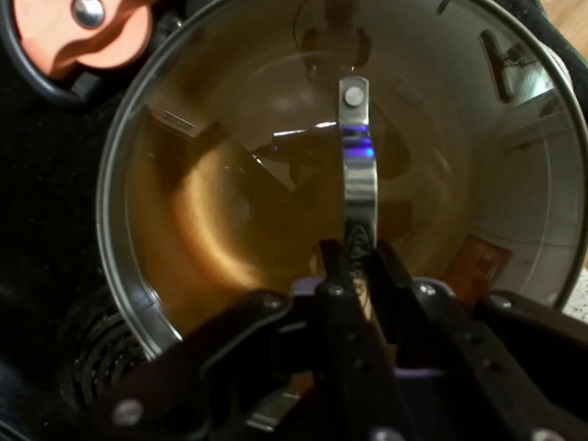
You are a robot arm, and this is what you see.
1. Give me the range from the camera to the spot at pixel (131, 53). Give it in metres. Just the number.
0.172
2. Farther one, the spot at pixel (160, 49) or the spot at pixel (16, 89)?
spot at pixel (16, 89)
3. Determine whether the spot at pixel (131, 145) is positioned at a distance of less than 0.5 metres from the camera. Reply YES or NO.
YES.
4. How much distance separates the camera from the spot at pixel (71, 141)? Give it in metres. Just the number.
0.334
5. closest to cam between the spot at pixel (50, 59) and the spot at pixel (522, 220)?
spot at pixel (50, 59)
